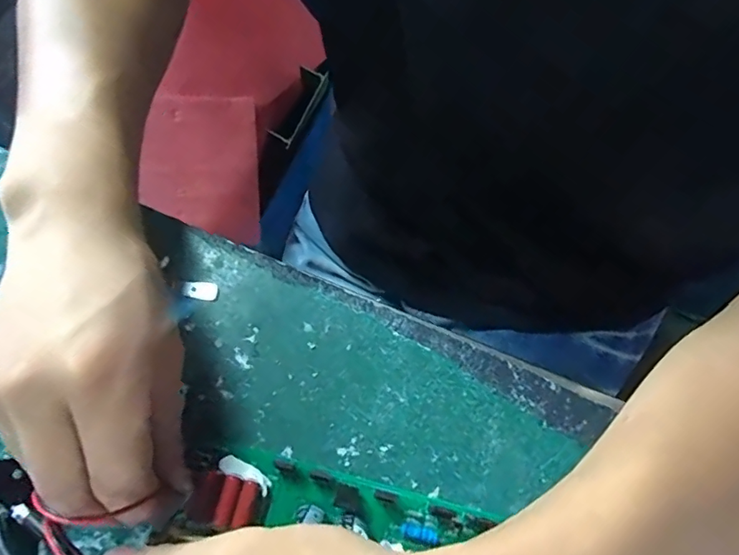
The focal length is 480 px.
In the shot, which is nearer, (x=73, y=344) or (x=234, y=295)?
(x=73, y=344)

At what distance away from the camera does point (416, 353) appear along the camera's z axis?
0.257 metres

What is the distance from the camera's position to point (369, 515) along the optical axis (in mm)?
225

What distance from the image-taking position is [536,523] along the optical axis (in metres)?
0.156

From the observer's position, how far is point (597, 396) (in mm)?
254

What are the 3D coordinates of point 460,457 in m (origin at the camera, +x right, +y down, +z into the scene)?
(0.045, 0.088, 0.239)

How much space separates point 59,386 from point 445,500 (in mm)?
172

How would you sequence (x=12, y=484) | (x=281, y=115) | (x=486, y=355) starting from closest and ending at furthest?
1. (x=12, y=484)
2. (x=486, y=355)
3. (x=281, y=115)

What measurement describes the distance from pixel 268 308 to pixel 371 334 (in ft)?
0.191

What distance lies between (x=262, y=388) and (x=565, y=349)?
283 mm

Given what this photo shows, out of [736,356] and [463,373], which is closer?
[736,356]

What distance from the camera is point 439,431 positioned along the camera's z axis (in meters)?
0.243

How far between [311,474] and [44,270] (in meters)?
0.148

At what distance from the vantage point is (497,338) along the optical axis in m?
0.429

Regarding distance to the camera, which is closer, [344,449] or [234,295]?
[344,449]

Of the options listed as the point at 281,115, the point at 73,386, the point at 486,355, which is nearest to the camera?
the point at 73,386

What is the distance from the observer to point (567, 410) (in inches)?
9.83

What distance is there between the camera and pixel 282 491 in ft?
0.746

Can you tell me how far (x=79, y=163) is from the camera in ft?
0.687

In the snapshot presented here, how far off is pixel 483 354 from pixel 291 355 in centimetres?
10.2

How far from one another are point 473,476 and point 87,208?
0.214m

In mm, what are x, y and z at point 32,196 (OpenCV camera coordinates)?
(-143, -34, 201)

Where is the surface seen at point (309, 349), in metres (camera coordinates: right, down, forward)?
(-0.032, 0.038, 0.256)
